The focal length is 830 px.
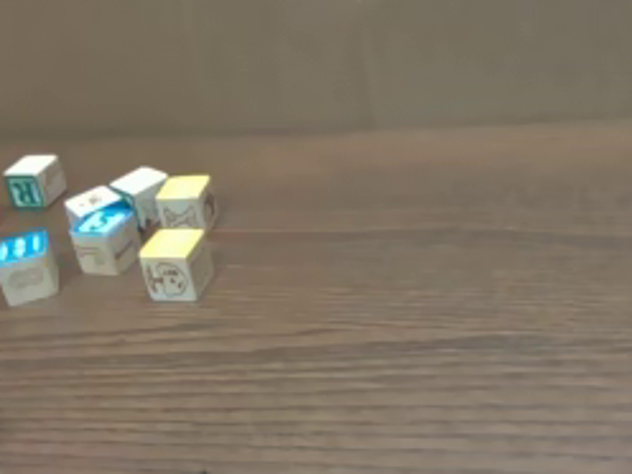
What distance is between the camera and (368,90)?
0.657 metres

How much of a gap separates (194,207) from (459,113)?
0.236 metres

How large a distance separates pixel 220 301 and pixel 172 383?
6.9 centimetres

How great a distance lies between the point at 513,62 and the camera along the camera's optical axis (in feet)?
2.000

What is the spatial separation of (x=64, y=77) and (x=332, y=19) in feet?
0.863

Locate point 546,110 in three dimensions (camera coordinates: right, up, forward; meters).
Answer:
(0.176, 0.097, 0.624)

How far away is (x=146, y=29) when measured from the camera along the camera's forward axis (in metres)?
0.684

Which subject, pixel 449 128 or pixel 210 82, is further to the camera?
pixel 210 82

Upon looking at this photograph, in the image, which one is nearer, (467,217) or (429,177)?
(467,217)

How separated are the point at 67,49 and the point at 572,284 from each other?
0.493 m

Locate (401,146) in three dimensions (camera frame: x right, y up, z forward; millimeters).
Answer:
(64, 69, 614)

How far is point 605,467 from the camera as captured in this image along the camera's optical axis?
0.330 meters

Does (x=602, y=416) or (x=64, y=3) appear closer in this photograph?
(x=602, y=416)

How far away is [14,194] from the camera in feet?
2.042

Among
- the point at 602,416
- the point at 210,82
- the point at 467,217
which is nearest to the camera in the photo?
the point at 602,416

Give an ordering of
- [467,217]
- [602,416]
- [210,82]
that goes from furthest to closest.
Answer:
1. [210,82]
2. [467,217]
3. [602,416]

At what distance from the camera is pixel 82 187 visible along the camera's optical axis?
0.647m

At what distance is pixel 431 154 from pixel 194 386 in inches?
10.55

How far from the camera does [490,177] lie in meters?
0.551

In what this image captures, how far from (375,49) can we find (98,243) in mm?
265

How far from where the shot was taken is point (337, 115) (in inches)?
26.63

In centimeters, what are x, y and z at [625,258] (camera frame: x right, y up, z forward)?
(16.6, -1.1, 44.5)

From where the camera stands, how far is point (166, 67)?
2.295 ft
